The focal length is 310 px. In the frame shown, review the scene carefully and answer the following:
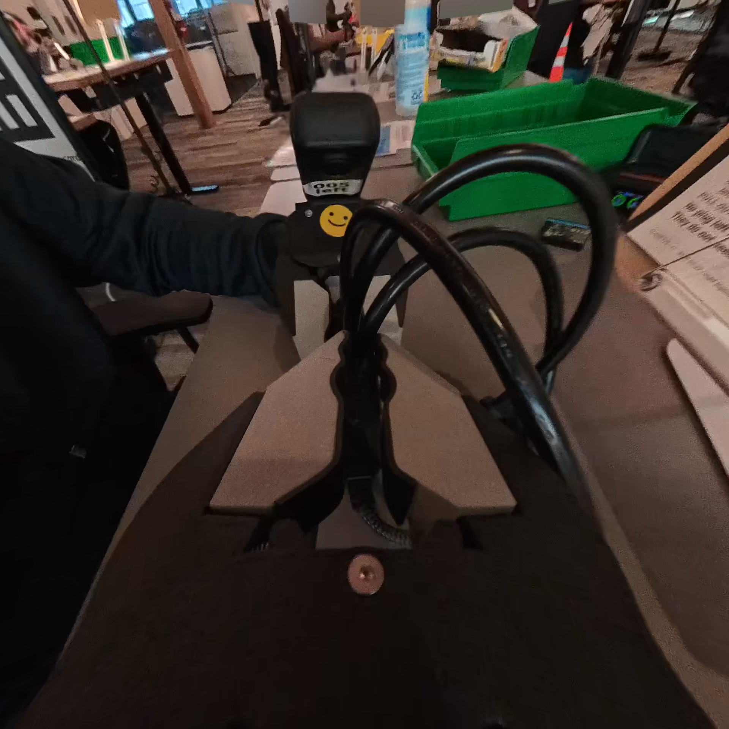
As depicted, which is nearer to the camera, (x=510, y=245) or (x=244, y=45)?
(x=510, y=245)

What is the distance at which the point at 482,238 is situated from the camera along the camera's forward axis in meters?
0.13

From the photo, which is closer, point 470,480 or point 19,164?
point 470,480

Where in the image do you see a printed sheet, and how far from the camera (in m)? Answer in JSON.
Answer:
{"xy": [698, 232], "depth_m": 0.185}

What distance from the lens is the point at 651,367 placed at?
10.15 inches

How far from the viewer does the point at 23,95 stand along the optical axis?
1.565 feet

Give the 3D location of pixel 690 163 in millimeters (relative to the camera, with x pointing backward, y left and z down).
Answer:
(-203, -216, -133)

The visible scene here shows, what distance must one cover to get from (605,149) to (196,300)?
603mm

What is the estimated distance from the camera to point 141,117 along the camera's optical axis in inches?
141.59

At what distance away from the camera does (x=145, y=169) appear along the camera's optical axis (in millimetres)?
3055

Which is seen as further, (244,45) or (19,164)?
(244,45)

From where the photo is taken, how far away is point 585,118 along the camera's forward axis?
50.4 centimetres

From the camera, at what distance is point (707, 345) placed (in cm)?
15.6

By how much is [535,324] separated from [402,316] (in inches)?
6.43

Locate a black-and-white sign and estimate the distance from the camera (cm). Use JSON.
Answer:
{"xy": [19, 114], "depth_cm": 49.6}

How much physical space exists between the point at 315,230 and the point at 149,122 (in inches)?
122.73

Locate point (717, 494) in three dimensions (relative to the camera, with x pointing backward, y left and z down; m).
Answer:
(-0.194, -0.224, 0.082)

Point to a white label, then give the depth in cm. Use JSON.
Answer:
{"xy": [332, 186], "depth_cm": 20.6}

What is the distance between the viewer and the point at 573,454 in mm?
83

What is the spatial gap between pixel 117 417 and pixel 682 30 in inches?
273.80
